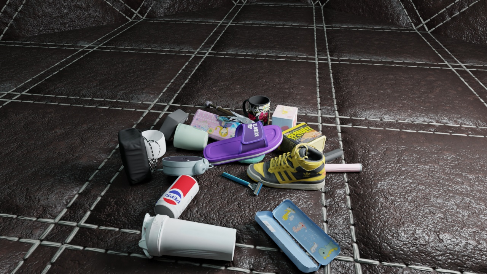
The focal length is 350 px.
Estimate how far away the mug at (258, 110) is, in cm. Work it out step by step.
Opposite edges: (263, 95), (263, 125)
Real size across the view ≈ 11.5 cm
Size in pixels = 125 − 95 = 30 px
Distance = focal length × real size ÷ size in pixels = 350 × 11.5 ÷ 30 = 134.2 cm
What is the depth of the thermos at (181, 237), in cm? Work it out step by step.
Opposite edges: (141, 235), (235, 242)
Real size across the view ≈ 22.1 cm
Size in pixels = √((235 − 141)² + (242 − 235)²) = 94 px
Distance = focal length × real size ÷ size in pixels = 350 × 22.1 ÷ 94 = 82.3 cm
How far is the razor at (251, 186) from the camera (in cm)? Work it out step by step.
Opposite edges: (222, 172), (259, 190)
Real size across the view ≈ 12.5 cm
Size in pixels = √((259 − 222)² + (190 − 172)²) = 41 px
Distance = focal length × real size ÷ size in pixels = 350 × 12.5 ÷ 41 = 106.7 cm
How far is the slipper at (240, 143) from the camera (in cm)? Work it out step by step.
Opposite edges: (203, 151), (282, 133)
Real size across the view ≈ 26.2 cm
Size in pixels = √((282 − 203)² + (151 − 133)²) = 81 px
Distance = focal length × real size ÷ size in pixels = 350 × 26.2 ÷ 81 = 113.2 cm
